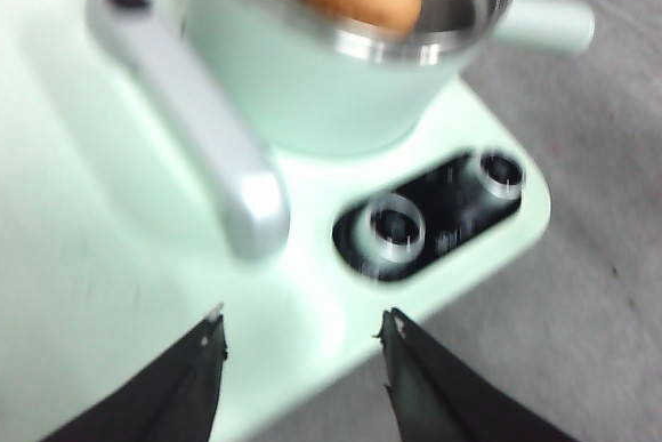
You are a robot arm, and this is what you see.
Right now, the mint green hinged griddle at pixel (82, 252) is 0.11 m from the gripper tips.
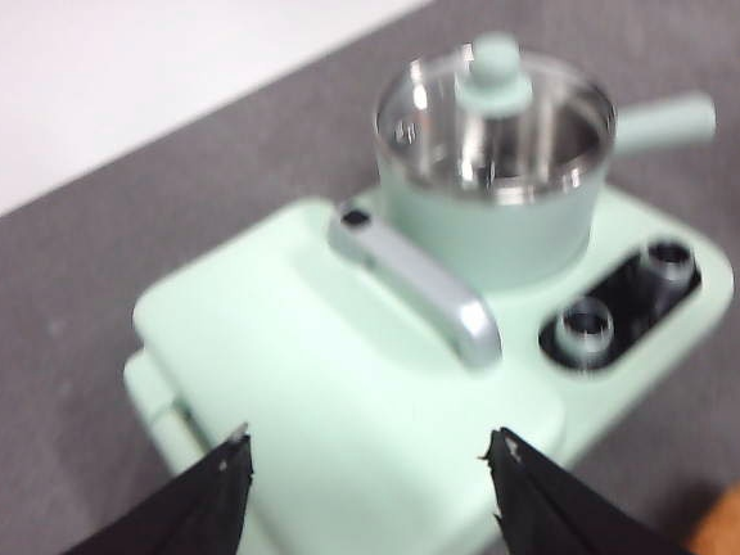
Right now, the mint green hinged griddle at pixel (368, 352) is 0.22 m from the gripper tips.
